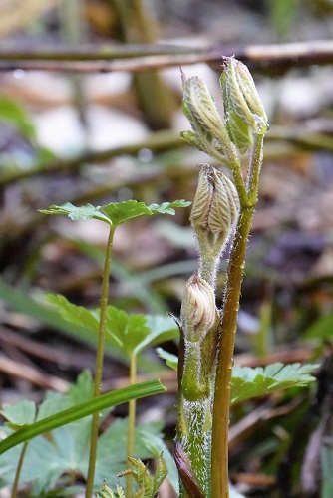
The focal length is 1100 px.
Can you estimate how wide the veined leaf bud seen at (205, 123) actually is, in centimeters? It's about 1.4 cm across.
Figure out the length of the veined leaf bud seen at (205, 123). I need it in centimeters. 3.4 cm end to end.
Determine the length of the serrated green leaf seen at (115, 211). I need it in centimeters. close to 5.2 cm
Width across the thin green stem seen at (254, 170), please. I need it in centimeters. Around 0.3 cm, I'd say.
